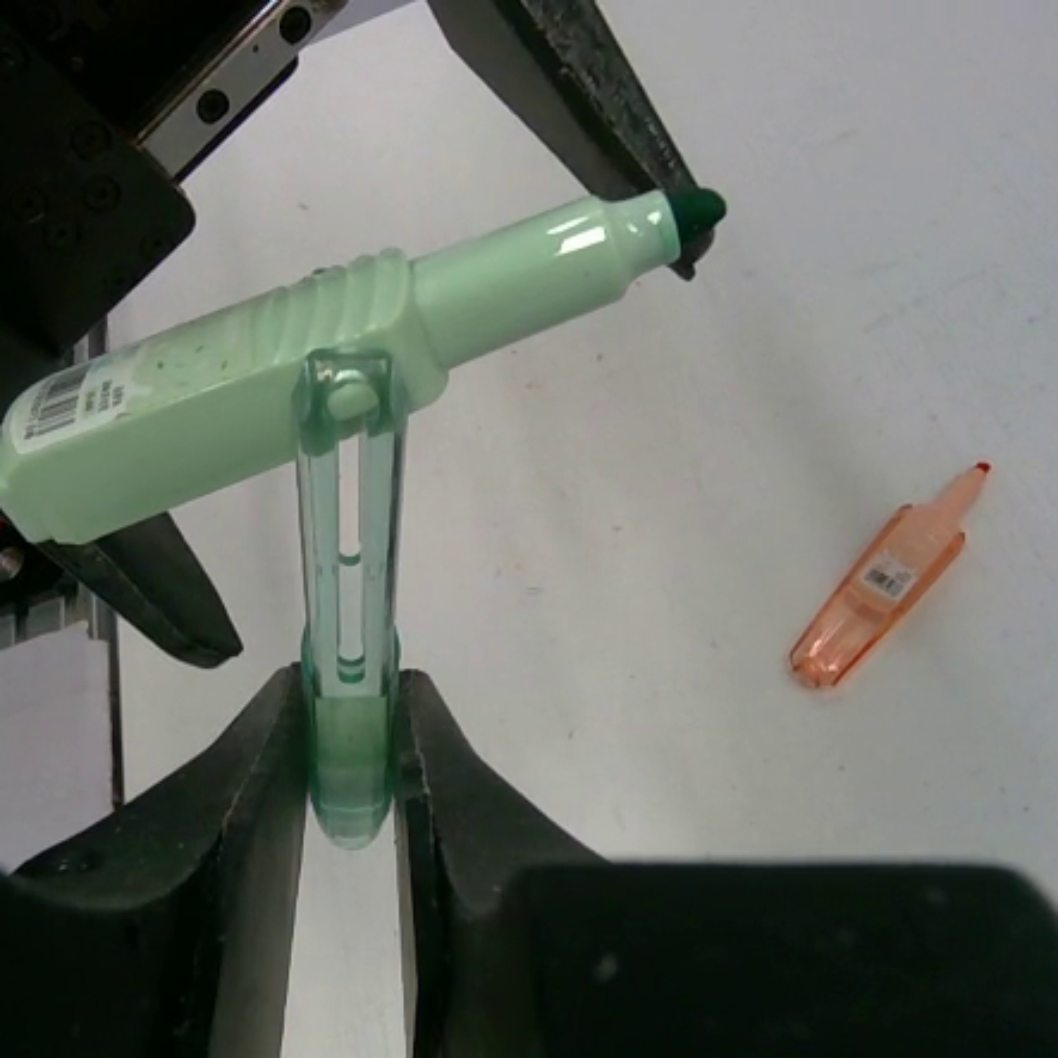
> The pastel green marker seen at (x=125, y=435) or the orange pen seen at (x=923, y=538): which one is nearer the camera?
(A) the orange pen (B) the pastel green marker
B
